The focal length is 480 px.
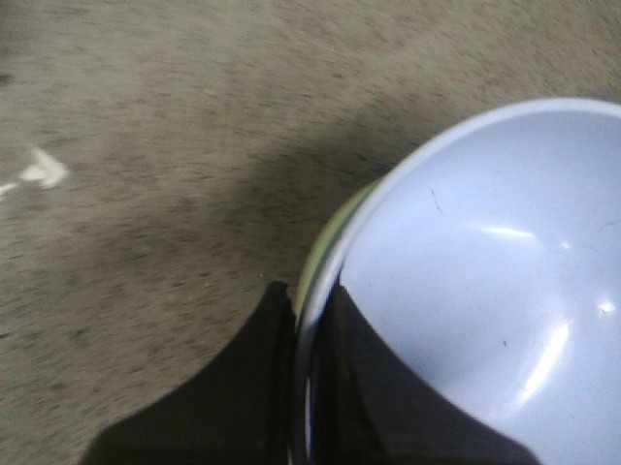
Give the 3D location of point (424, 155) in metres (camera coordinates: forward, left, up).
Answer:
(0.119, -0.028, 0.014)

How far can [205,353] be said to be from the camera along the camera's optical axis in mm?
231

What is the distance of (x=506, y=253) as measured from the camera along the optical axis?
166 mm

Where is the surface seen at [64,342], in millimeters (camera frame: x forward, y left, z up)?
(219, 112, -59)

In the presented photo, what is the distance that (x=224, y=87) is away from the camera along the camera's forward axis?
254mm

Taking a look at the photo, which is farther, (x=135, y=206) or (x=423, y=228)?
(x=135, y=206)

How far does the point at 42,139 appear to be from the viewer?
232mm

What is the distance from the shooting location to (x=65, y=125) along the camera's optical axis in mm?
235

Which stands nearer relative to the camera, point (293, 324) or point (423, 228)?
point (293, 324)

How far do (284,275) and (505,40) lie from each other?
7.69 inches

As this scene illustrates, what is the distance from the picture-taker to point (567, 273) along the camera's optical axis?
0.168m

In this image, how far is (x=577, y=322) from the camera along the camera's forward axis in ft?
0.553

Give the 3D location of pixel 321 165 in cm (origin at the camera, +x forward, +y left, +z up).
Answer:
(25.7, -0.6, 2.6)

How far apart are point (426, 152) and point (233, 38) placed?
0.176 m

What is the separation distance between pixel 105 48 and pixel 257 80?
7.8 cm

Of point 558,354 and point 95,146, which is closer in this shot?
point 558,354

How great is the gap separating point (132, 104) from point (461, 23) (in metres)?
0.194

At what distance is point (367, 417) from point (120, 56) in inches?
9.26

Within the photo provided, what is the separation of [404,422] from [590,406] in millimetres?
137

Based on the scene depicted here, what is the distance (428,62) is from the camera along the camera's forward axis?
279mm

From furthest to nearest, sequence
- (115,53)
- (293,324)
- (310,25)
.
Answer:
(310,25), (115,53), (293,324)

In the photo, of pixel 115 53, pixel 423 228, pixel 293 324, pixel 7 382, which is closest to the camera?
pixel 293 324

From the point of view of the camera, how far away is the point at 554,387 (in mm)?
167
